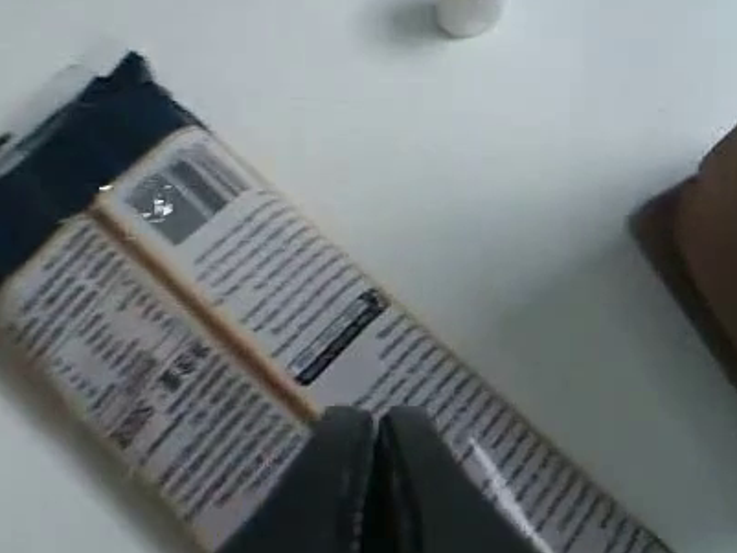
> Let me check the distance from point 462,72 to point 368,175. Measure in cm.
5.3
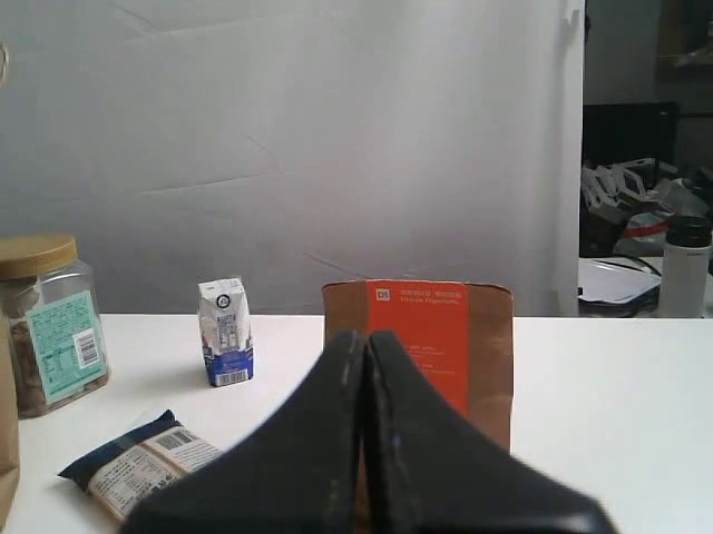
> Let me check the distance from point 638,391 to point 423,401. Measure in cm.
55.1
